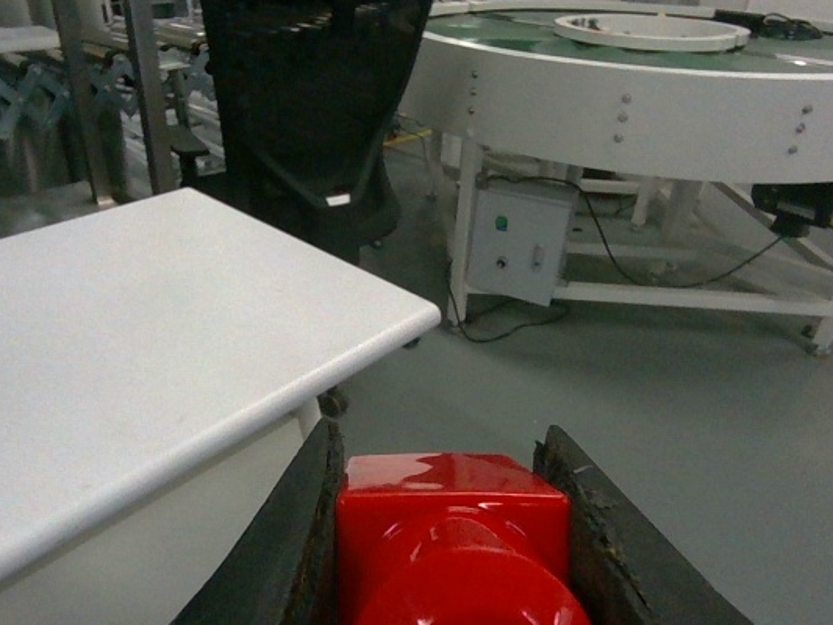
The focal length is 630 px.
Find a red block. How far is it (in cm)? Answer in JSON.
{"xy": [458, 544], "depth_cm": 7.3}
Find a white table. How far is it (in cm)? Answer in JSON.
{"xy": [99, 341], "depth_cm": 59.5}
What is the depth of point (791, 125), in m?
1.40
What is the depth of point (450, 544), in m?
0.07
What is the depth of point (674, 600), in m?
0.07
